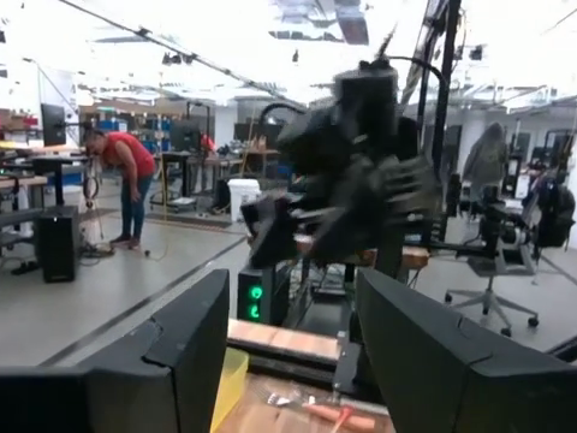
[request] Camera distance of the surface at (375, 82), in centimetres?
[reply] It's roughly 35.9cm from the lens.
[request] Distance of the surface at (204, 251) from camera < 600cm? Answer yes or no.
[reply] yes
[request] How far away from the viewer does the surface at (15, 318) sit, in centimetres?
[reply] Roughly 252.7cm from the viewpoint.
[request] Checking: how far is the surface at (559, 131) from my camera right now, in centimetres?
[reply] Maybe 477.2cm.
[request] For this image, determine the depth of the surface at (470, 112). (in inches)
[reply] Roughly 200.5in from the viewpoint.
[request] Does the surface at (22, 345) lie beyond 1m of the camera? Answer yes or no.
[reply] yes
